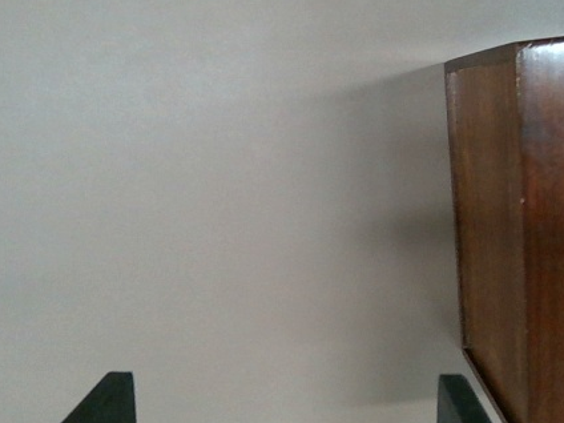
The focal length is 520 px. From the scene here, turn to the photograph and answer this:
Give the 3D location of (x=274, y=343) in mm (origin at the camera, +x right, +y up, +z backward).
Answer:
(-8, -163, -637)

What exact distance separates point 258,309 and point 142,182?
0.202 meters

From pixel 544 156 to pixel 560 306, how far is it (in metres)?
0.119

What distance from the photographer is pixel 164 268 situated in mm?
627

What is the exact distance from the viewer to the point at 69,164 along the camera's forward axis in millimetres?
609

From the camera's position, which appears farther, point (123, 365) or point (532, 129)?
point (123, 365)

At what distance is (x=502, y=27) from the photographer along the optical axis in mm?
539

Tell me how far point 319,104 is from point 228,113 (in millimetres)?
103

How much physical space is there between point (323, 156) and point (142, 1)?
0.257 meters

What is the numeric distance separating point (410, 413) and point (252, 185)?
349 millimetres

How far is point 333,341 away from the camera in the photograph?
2.070ft

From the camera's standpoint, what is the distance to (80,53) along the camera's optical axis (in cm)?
58.1

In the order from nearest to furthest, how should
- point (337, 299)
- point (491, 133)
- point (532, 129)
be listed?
point (532, 129), point (491, 133), point (337, 299)

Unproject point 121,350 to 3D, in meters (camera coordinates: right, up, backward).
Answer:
(-0.197, -0.172, -0.654)

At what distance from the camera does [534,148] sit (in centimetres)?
36.0

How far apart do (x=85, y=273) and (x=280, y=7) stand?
38.4cm

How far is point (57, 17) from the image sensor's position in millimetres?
574

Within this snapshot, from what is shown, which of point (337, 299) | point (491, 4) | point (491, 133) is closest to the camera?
point (491, 133)

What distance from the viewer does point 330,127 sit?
0.577 metres

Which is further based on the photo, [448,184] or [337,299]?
[337,299]

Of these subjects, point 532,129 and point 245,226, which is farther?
point 245,226

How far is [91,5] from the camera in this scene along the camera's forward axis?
569 millimetres

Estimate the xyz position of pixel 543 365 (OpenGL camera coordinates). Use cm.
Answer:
(20.7, -12.2, -39.4)
